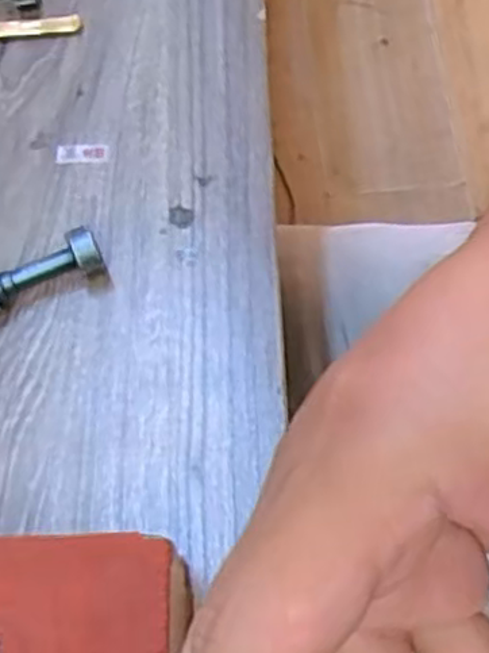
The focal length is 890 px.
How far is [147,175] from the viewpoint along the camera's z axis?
1.102 ft

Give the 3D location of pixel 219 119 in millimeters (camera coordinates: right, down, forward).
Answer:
(-9, -80, 343)

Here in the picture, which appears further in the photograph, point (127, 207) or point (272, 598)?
point (127, 207)

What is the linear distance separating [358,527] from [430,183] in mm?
1084

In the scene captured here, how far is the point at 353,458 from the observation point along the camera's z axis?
6.15 inches

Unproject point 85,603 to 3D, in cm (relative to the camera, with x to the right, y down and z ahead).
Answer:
(-4.2, 7.3, 23.6)

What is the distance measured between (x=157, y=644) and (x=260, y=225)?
0.505ft

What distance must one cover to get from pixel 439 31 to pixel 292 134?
29.2 cm

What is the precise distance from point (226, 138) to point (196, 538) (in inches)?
5.94

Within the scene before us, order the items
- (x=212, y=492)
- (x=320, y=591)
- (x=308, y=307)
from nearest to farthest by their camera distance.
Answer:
1. (x=320, y=591)
2. (x=212, y=492)
3. (x=308, y=307)

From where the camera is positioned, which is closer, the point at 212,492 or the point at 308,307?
the point at 212,492

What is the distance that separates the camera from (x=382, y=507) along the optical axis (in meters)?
0.15

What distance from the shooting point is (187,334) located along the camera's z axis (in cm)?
31.0

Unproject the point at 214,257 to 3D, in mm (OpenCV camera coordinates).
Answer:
(-11, -25, 321)

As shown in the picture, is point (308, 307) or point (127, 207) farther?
point (308, 307)

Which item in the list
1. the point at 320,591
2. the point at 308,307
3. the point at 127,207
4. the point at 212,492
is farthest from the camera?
the point at 308,307

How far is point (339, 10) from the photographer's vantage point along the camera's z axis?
4.420ft

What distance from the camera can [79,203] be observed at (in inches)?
13.11

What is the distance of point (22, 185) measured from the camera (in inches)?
13.17

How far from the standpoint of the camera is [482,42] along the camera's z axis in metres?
1.29

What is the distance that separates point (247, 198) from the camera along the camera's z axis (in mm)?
330

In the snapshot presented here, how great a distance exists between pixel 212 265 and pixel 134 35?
11.1 centimetres

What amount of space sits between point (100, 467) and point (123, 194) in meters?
0.10
